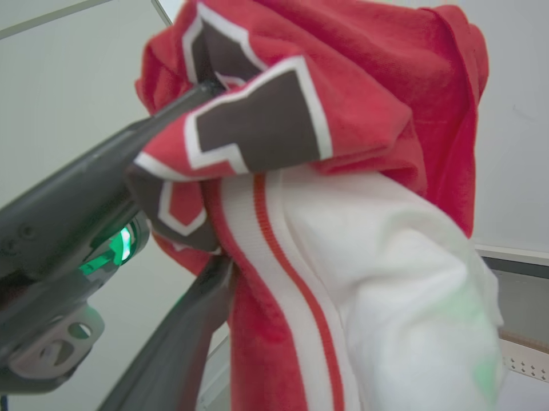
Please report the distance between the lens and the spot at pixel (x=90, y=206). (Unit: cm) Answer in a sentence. The spot at pixel (x=90, y=206) appears at a camera distance of 7.2 centimetres.
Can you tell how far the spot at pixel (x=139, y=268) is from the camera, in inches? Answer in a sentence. The spot at pixel (x=139, y=268) is at a depth of 25.8 inches.
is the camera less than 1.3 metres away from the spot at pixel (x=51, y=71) Yes
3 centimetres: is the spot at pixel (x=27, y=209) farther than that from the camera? Yes
